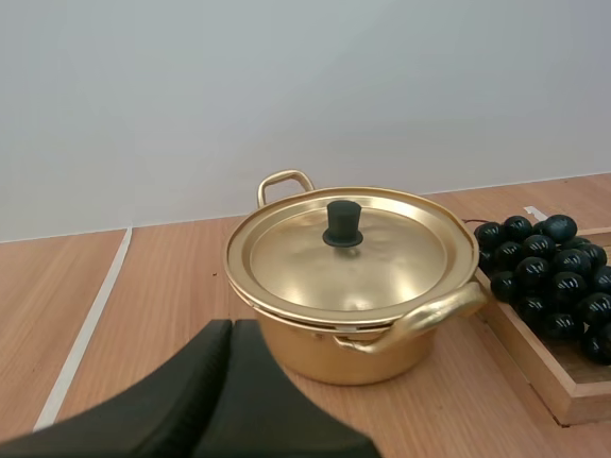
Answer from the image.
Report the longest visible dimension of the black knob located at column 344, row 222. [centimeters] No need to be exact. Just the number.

3

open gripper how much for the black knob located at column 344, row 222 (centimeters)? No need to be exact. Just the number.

2

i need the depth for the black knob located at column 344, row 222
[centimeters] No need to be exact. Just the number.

27

